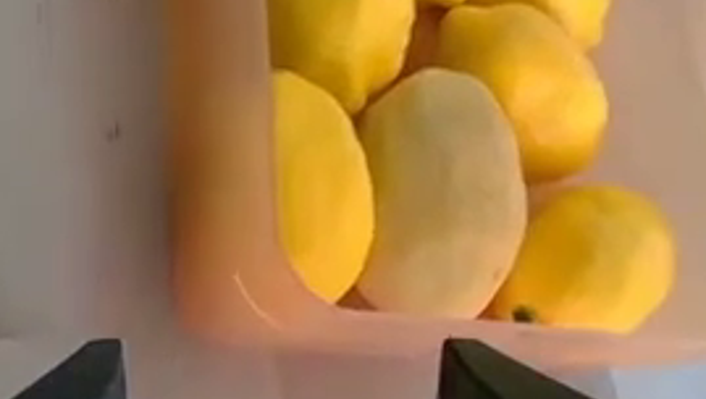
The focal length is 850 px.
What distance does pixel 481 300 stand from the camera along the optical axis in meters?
0.248

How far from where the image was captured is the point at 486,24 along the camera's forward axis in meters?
0.297

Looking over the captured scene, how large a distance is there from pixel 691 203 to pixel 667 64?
0.174 feet

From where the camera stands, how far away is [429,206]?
0.242m

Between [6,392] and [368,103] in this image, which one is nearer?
[6,392]

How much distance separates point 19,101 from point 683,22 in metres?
0.238

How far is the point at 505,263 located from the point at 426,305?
25 mm

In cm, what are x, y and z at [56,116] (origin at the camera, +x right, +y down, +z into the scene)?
(-8.5, -2.4, 23.5)

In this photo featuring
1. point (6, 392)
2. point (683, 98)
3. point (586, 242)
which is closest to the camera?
point (6, 392)

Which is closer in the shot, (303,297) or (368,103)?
(303,297)

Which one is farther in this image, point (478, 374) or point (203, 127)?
point (203, 127)

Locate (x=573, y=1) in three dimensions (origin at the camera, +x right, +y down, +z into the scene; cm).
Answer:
(7.6, -7.0, 32.7)

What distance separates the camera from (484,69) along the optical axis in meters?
0.290

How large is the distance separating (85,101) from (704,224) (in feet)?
0.702

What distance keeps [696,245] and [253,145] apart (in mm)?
180

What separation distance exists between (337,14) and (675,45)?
14.6 centimetres

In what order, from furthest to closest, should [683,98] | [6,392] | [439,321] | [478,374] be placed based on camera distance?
[683,98] → [439,321] → [6,392] → [478,374]

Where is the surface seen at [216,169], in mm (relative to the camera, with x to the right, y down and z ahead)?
(-37, -8, 225)

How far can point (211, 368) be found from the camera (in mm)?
235

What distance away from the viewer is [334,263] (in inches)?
8.97

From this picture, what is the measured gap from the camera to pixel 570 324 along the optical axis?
0.905ft

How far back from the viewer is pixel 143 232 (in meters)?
0.239

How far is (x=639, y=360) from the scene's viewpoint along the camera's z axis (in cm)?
29.5
